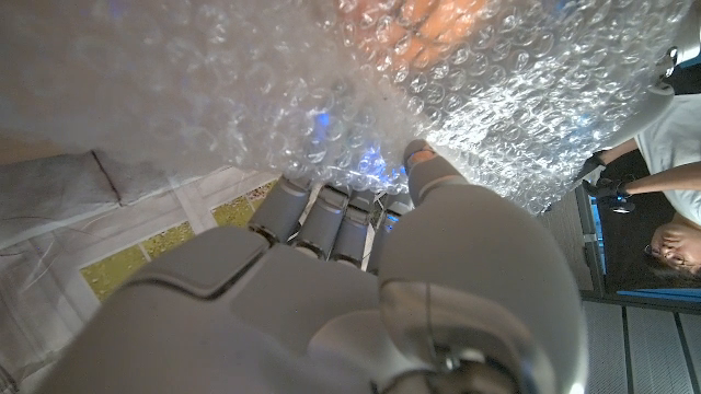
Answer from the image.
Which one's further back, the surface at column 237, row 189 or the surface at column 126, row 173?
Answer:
The surface at column 237, row 189
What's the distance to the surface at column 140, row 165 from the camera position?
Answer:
418 mm
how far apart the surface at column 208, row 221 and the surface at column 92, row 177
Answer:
171 mm
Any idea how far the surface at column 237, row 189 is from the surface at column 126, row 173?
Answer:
170 mm
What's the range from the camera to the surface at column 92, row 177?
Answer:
380 mm
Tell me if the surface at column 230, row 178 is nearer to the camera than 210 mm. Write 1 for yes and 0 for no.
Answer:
0
